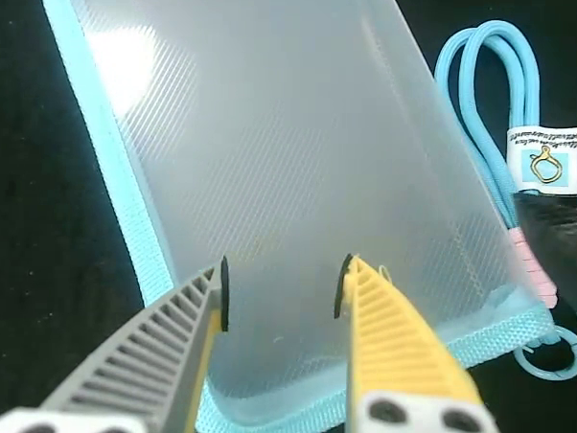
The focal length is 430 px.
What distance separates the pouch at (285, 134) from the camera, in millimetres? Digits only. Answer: 172
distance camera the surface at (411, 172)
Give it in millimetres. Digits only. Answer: 175
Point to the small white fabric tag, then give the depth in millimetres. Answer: (548, 162), 194 millimeters
